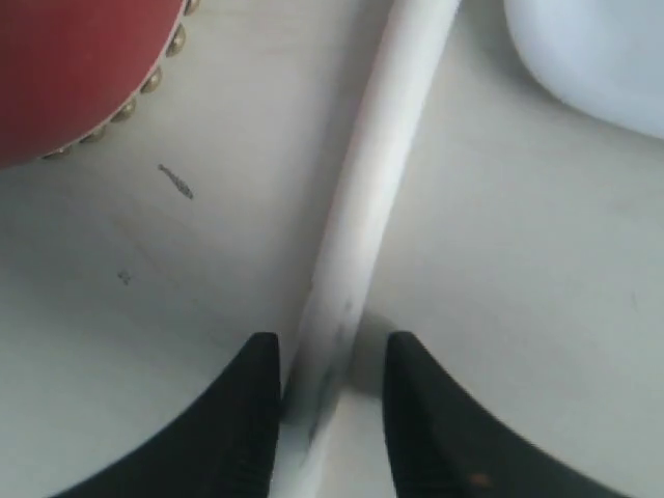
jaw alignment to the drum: 2.1in to the left and 2.7in up
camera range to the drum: 4.1in
